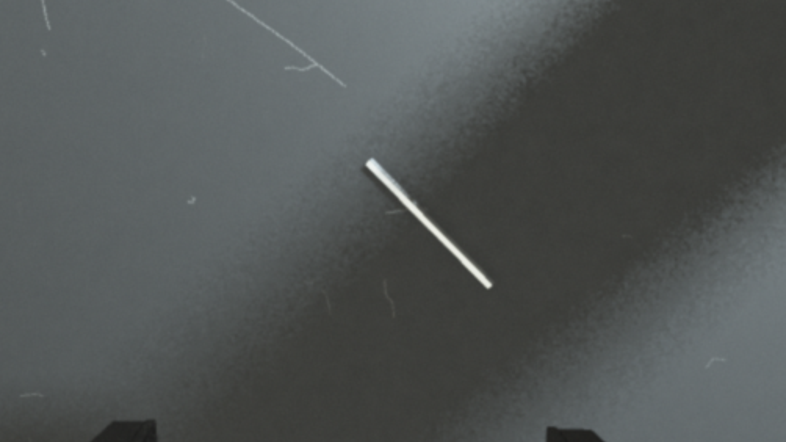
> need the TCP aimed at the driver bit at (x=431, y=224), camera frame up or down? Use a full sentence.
Pointing the TCP at the driver bit at (x=431, y=224) means moving it in the image up.
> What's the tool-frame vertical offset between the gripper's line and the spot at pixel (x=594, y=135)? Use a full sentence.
In tool coordinates, the vertical delta from the gripper's pointing axis to the spot at pixel (x=594, y=135) is 5.9 centimeters up.
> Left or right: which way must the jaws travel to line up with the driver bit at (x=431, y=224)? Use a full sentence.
To line up with the driver bit at (x=431, y=224), the gripper must shift right.
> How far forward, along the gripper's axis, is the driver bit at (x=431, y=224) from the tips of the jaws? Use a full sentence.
The remaining forward travel before the fingers are even with the driver bit at (x=431, y=224) is 9.5 centimeters.
